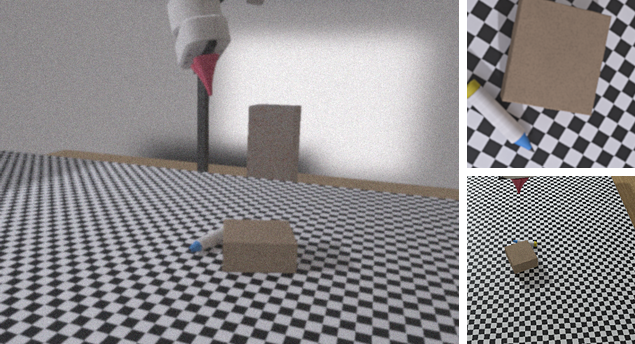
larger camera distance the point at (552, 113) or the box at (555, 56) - the point at (552, 113)
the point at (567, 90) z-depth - 31.3 centimeters
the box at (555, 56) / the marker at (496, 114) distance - 8.0 centimeters
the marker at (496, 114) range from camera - 32.6 centimeters
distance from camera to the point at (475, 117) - 34.1 centimeters
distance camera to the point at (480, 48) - 33.6 centimeters
